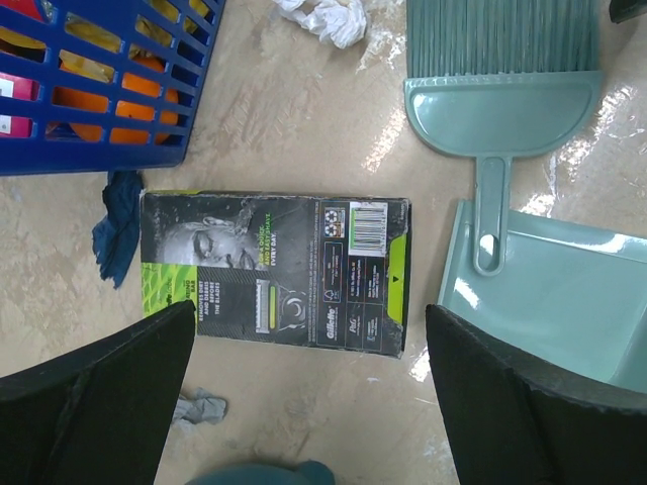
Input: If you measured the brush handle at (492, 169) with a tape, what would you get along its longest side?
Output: 8.2 cm
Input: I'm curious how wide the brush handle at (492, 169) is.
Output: 2.2 cm
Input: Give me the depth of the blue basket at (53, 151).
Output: 18.7 cm
